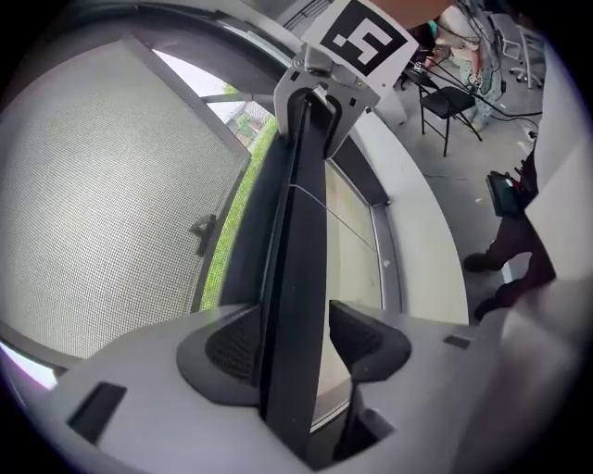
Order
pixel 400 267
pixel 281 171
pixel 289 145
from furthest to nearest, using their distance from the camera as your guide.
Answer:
pixel 400 267, pixel 289 145, pixel 281 171

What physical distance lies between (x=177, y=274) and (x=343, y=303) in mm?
396

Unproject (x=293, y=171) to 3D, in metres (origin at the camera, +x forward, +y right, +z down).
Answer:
(0.146, -0.002, -0.071)

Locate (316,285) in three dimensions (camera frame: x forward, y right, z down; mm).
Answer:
(152, 24, 56)

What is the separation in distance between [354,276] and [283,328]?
61.5 centimetres

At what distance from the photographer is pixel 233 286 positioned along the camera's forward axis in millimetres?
88

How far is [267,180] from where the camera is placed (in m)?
0.125

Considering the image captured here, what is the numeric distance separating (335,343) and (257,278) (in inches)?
2.86

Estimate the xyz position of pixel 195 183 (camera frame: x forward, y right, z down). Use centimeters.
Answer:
(36.1, -30.6, -16.1)

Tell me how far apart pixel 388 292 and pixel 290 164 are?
27.49 inches

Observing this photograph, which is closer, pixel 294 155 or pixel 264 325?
pixel 264 325

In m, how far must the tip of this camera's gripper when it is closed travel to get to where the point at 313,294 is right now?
0.031

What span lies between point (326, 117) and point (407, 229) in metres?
0.656

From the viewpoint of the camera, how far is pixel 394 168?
2.595ft

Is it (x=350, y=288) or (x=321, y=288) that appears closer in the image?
(x=321, y=288)

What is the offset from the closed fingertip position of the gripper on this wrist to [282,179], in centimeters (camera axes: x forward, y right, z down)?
(2.7, -2.1, -11.2)

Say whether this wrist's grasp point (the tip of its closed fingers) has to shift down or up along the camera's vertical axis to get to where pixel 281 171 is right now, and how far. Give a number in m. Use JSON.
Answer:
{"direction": "up", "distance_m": 0.121}

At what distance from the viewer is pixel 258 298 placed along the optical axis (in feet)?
0.315

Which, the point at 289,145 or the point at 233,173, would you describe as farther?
the point at 233,173

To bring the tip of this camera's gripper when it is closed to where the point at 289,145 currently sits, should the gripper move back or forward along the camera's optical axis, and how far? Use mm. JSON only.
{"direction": "forward", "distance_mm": 59}

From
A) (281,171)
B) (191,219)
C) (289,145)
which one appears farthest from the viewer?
(191,219)

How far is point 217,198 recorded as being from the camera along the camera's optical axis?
42.3 centimetres

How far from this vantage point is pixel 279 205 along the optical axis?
0.125 m

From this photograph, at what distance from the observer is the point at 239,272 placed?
9.4cm

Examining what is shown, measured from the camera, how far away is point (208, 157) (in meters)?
0.403

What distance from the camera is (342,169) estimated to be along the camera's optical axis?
59.8 cm

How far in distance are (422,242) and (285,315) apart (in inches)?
30.71
